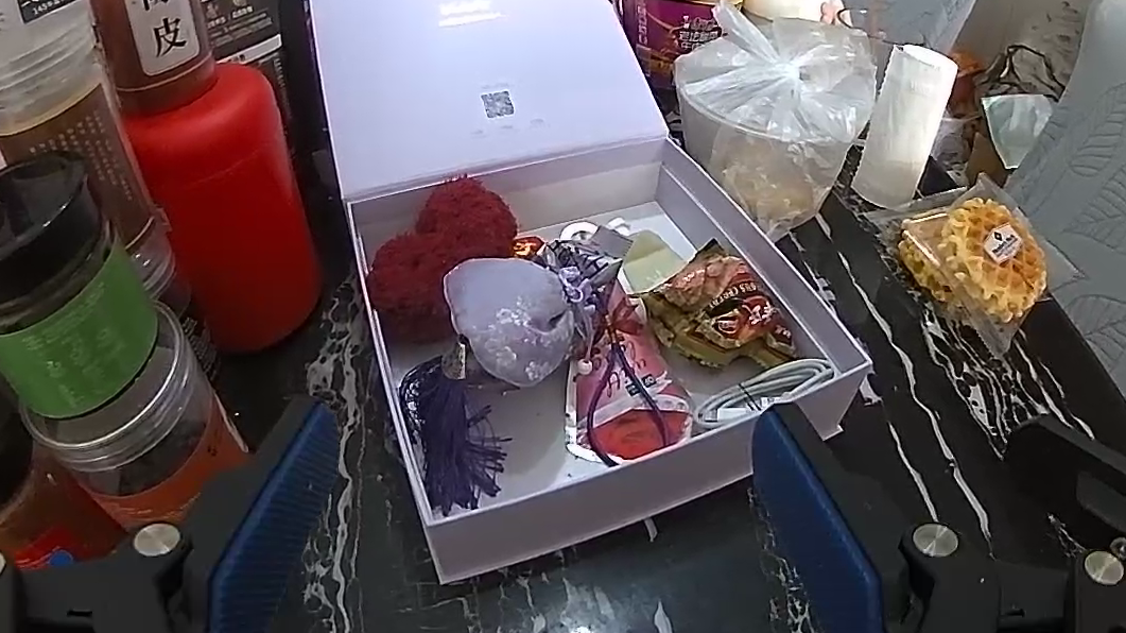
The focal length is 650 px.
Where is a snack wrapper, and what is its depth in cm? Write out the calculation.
Location: (712, 320)
Endpoints: (674, 351), (764, 291)
Apparent size = √((764 − 674)² + (351 − 291)²) = 108 px
True size ≈ 5.7 cm
Distance from the camera = focal length × true size / apparent size = 650 × 5.7 / 108 = 34.3 cm
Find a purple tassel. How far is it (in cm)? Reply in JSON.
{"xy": [457, 447], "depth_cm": 30.1}
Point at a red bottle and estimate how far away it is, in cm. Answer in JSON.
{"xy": [224, 192], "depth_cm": 30.2}
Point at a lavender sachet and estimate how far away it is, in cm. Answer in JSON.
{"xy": [505, 320], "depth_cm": 27.8}
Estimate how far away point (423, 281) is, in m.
0.34
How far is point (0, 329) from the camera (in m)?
0.16
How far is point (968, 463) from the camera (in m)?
0.29
